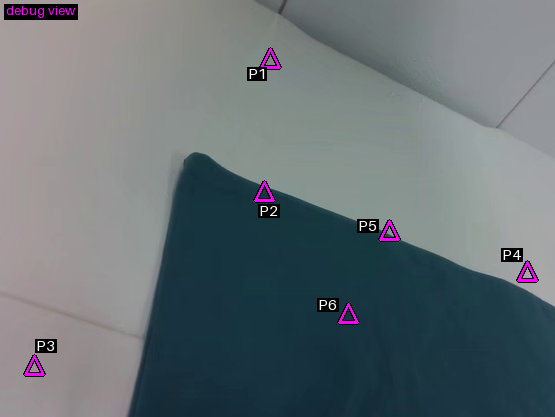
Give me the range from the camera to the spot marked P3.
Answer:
Approx. 0.255 m
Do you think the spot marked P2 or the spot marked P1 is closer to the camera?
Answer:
The spot marked P2
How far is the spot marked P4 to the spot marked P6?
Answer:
Approx. 0.266 m
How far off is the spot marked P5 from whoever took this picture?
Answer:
Approx. 0.478 m
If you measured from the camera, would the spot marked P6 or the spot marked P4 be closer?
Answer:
The spot marked P6
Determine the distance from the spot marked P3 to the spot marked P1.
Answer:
Approx. 0.464 m
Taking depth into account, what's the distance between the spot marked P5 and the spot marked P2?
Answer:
Approx. 0.128 m
